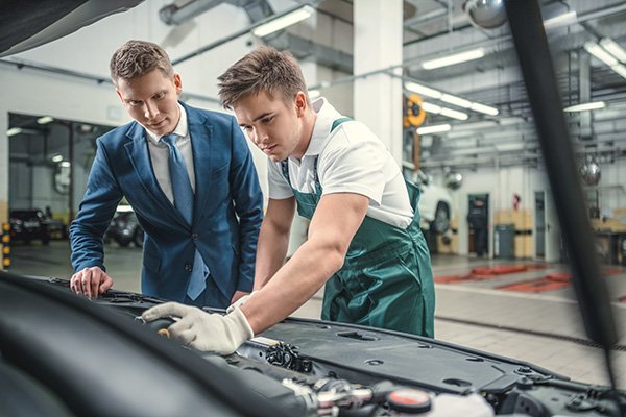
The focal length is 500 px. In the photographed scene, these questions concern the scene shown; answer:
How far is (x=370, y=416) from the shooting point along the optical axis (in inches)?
24.9

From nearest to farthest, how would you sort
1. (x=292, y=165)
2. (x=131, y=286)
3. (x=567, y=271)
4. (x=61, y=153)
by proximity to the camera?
1. (x=567, y=271)
2. (x=292, y=165)
3. (x=131, y=286)
4. (x=61, y=153)

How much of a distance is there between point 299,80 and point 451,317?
397 centimetres

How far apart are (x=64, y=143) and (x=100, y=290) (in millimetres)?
14549

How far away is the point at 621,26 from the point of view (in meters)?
8.52

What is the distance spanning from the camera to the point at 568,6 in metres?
0.57

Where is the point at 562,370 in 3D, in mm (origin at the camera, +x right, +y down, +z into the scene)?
(1580, 1026, 3164)

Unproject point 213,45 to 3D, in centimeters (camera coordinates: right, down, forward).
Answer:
(-154, -252, 772)

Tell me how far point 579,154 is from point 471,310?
498 cm

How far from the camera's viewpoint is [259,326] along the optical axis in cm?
101

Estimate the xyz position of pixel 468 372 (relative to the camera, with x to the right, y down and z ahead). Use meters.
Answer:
(0.29, 0.30, 0.92)

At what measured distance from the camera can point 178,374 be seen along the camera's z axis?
1.59ft

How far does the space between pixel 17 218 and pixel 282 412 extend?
1316 centimetres

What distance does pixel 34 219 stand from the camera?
1194 centimetres

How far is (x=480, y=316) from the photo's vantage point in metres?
4.86

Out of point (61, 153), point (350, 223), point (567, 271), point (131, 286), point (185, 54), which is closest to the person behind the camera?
point (567, 271)

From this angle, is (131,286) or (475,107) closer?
(131,286)

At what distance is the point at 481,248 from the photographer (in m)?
12.9

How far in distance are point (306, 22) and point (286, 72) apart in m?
8.76

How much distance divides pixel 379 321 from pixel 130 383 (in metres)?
1.06

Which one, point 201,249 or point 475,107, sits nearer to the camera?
point 201,249

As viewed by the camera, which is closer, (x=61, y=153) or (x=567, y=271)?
(x=567, y=271)

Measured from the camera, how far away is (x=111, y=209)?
179 centimetres
